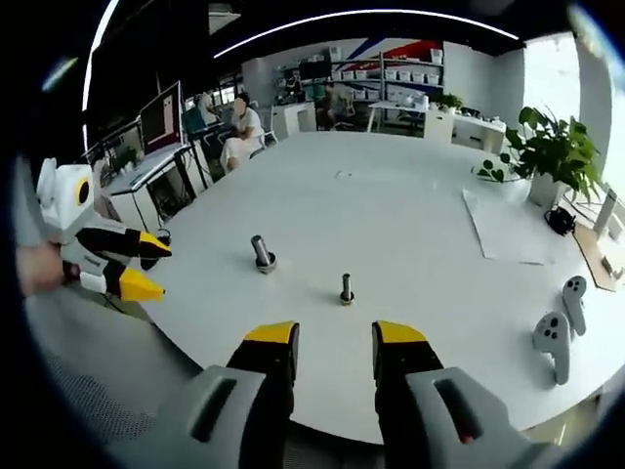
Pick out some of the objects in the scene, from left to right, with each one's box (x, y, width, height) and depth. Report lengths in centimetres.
1. metal bolt: [251, 234, 20, 32]; 32.1 cm
2. metal bolt: [342, 274, 10, 27]; 25.6 cm
3. white storage bin: [354, 90, 12, 11]; 478.3 cm
4. white storage bin: [367, 90, 13, 12]; 465.5 cm
5. green potted plant: [439, 94, 24, 20]; 243.6 cm

